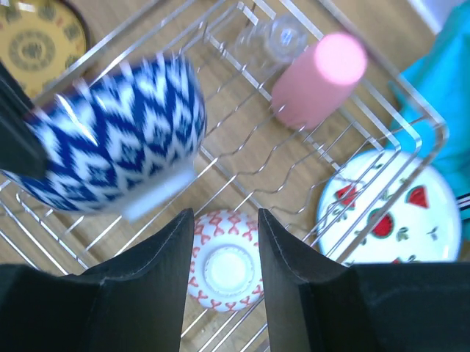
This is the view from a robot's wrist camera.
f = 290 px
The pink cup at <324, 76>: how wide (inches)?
To grasp the pink cup at <324, 76>, the gripper must open about 2.7 in.

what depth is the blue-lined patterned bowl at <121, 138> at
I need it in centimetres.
The estimated depth of the blue-lined patterned bowl at <121, 138> from the camera is 12.0 cm.

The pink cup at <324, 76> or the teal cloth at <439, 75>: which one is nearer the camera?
Of the pink cup at <324, 76> and the teal cloth at <439, 75>, the shallower in depth is the pink cup.

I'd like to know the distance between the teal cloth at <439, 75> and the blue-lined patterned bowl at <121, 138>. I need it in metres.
The real-world distance between the teal cloth at <439, 75> and the blue-lined patterned bowl at <121, 138> is approximately 0.346 m.

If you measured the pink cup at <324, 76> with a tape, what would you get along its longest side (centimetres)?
Along its longest axis, the pink cup at <324, 76> measures 12.3 cm.

